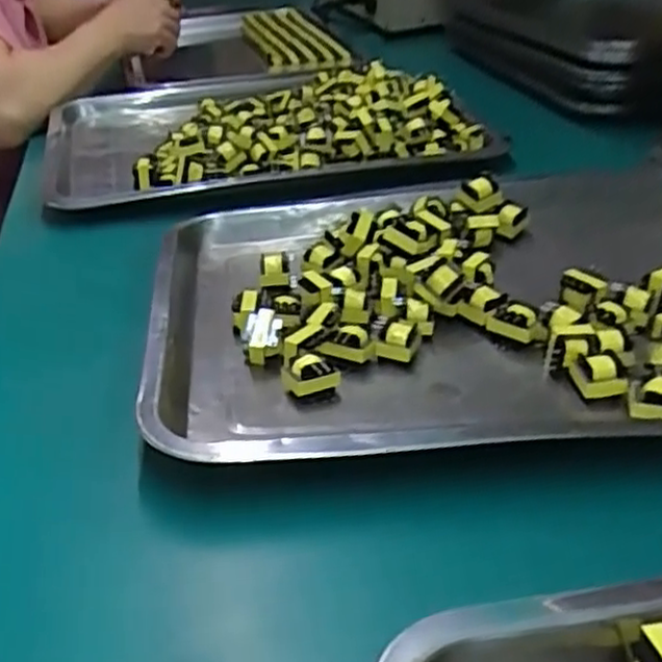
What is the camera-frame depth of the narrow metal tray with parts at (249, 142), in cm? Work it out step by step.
Opposite edges: (42, 199), (507, 139)
Actual size across the view ≈ 44.8 cm
Apparent size = √((507 − 42)² + (199 − 139)²) = 469 px
Focal length ≈ 770 px
Depth = focal length × actual size / apparent size = 770 × 44.8 / 469 = 73.6 cm
